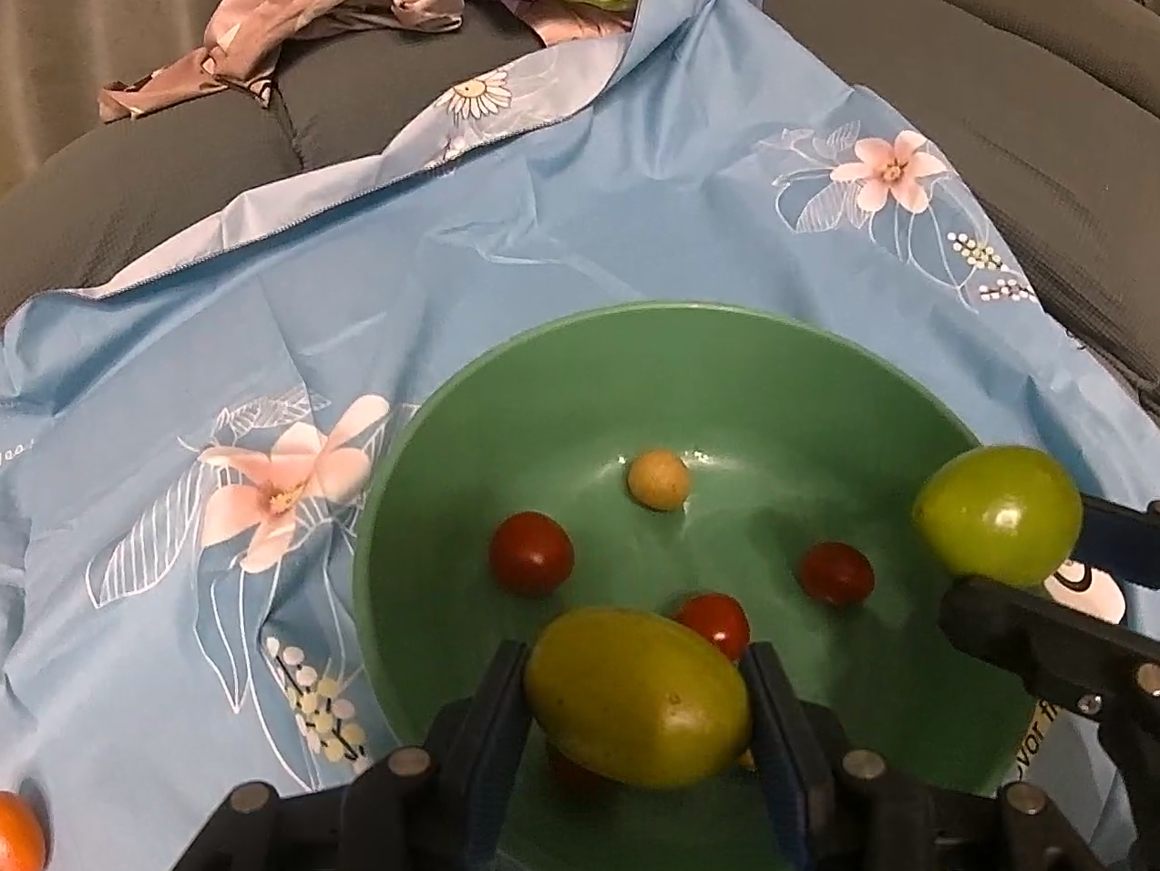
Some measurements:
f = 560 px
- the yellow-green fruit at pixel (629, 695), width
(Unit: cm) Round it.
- 4 cm.
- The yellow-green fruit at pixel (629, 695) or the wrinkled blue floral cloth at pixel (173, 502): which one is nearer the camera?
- The yellow-green fruit.
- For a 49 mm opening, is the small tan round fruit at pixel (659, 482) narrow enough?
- Yes.
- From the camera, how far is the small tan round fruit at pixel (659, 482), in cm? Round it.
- 23 cm.
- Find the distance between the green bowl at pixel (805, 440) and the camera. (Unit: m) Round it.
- 0.24 m.
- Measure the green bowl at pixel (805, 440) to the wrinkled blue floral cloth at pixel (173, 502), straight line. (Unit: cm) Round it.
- 29 cm.
